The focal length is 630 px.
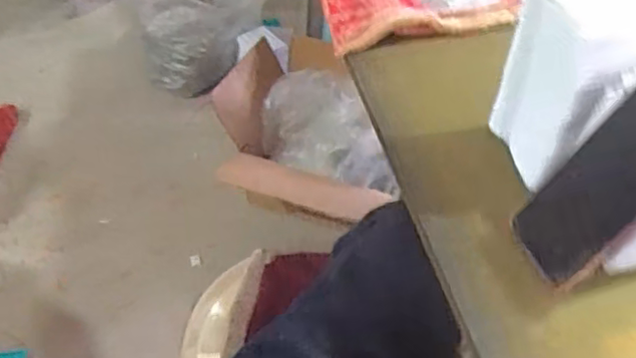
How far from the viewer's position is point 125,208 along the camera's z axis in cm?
150.3

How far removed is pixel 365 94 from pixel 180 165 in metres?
1.010

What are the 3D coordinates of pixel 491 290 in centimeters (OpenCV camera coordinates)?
(13.5, 8.7, 50.4)

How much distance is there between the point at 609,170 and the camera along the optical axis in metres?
0.480

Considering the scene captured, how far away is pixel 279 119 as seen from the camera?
4.885ft

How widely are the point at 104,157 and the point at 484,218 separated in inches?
51.27

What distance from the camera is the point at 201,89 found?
170.6cm

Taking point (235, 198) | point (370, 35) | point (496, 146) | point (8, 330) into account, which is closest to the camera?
point (496, 146)

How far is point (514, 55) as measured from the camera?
22.21 inches

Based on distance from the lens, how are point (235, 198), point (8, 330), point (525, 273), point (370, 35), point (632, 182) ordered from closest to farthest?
point (632, 182), point (525, 273), point (370, 35), point (8, 330), point (235, 198)

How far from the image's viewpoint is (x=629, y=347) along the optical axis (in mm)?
480

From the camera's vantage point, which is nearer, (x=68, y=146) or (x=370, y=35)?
(x=370, y=35)

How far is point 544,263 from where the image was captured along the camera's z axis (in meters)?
0.505

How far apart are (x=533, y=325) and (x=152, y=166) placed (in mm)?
1286

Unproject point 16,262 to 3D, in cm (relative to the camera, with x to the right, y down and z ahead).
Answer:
(-66.1, 18.3, 134.3)

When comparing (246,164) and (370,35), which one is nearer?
(370,35)

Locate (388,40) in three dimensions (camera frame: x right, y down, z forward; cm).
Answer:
(8.1, -16.1, 72.6)

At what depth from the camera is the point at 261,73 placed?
146.9 cm

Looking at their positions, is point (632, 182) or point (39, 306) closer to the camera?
point (632, 182)

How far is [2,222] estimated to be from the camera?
4.728ft

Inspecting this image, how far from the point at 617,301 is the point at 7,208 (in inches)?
54.19

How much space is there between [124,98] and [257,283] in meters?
1.174

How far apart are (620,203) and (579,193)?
3.3cm
